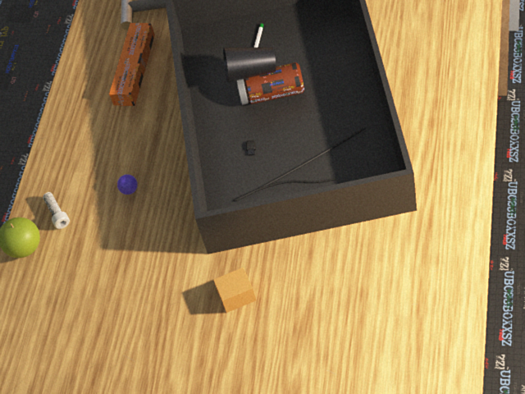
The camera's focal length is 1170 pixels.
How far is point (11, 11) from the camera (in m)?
3.94
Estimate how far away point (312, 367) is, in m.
2.03
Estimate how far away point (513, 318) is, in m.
3.01
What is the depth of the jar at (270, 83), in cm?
237.7
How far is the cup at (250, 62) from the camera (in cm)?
238.7
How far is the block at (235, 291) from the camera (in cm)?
213.9
